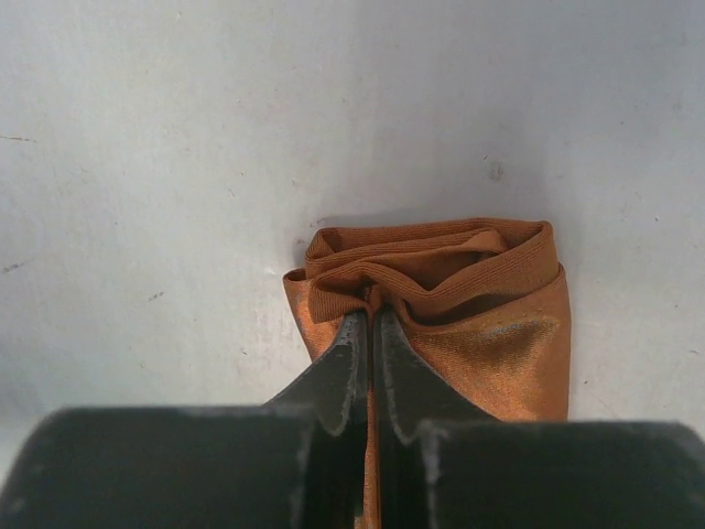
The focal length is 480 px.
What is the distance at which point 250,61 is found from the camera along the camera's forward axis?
0.136m

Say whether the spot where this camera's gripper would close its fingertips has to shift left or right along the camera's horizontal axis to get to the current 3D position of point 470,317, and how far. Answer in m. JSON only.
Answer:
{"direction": "right", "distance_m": 0.030}

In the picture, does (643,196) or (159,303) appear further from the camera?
(159,303)

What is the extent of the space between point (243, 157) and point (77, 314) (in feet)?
0.324

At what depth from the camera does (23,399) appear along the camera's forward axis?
21.6 cm

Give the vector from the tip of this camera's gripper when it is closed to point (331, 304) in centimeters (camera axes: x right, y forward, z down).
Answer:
(-1.2, -0.7, -0.5)

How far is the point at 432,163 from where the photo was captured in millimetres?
135

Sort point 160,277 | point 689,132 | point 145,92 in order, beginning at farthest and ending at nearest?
point 160,277 → point 145,92 → point 689,132

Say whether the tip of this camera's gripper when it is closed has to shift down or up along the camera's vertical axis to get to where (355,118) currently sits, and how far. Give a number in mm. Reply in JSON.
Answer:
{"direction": "up", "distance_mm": 58}

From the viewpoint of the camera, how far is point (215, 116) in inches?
5.69

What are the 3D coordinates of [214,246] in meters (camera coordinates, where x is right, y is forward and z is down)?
(-0.046, 0.162, -0.006)

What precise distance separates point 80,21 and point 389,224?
0.109 m

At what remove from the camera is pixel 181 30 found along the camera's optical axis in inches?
5.37

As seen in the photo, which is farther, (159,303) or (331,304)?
(159,303)

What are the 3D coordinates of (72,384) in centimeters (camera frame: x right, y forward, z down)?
(-11.8, 20.4, 5.0)

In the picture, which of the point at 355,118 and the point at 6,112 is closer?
the point at 355,118

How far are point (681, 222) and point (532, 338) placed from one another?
0.053 m

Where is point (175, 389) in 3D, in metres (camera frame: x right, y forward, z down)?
(-0.070, 0.193, 0.050)

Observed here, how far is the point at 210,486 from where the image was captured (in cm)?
3.1

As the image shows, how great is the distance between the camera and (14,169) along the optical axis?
0.551 ft

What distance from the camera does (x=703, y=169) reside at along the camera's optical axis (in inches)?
4.73

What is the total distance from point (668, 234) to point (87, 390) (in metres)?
0.223

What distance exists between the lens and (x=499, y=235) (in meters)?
0.137

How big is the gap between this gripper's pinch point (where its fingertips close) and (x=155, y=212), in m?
0.081

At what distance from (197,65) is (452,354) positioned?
0.115 m

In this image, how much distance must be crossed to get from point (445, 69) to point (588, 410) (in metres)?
0.119

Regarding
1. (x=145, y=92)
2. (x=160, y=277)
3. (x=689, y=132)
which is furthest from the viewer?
(x=160, y=277)
